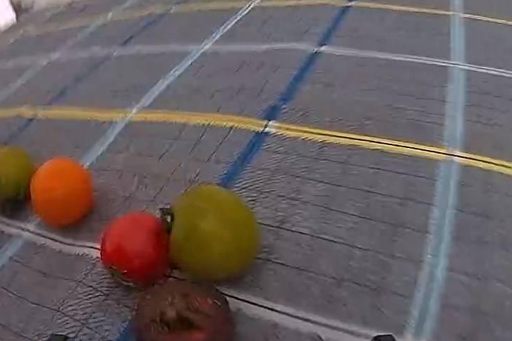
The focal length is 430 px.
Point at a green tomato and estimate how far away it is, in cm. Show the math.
Pixel: (213, 243)
Opposite edges: (171, 233), (259, 233)
Apparent span = 259 - 171 = 88 px
Real span ≈ 3.3 cm
Depth = focal length · real span / apparent span = 430 · 3.3 / 88 = 16.1 cm
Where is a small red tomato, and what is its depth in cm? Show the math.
Pixel: (135, 243)
Opposite edges: (134, 212), (134, 284)
Apparent span = 284 - 212 = 72 px
Real span ≈ 2.9 cm
Depth = focal length · real span / apparent span = 430 · 2.9 / 72 = 17.3 cm
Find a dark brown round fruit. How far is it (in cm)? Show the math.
Pixel: (181, 319)
Opposite edges: (133, 318), (232, 336)
Apparent span = √((232 - 133)² + (336 - 318)²) = 101 px
Real span ≈ 3.5 cm
Depth = focal length · real span / apparent span = 430 · 3.5 / 101 = 14.9 cm
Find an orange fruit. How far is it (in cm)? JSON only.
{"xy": [60, 182], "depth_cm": 20.4}
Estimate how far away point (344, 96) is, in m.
0.246
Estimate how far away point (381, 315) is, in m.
0.146
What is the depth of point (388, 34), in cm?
29.8
